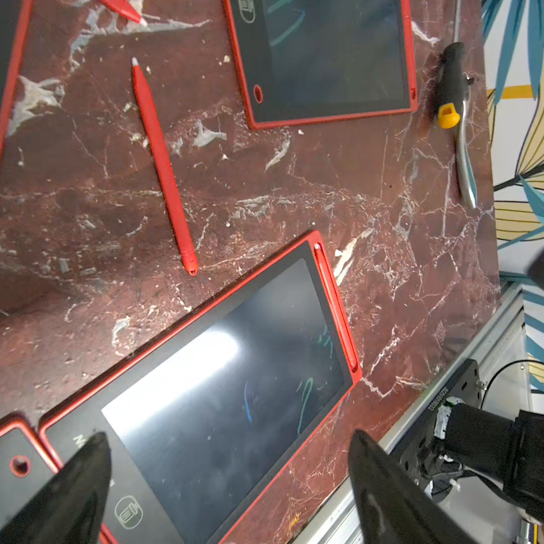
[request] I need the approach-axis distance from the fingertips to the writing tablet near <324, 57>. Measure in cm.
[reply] 22.7 centimetres
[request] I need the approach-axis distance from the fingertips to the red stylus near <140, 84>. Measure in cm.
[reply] 13.4 centimetres
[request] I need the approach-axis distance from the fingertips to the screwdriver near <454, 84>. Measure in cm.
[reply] 31.7 centimetres
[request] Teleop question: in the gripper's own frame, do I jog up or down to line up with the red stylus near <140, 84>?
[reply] up
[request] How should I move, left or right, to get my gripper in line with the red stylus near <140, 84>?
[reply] left
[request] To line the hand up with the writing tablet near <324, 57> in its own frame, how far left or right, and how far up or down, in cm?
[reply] right 7.7 centimetres, then up 12.0 centimetres
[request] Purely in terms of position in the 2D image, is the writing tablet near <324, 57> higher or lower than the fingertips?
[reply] higher
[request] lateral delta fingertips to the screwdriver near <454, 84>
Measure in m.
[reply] right 0.245 metres
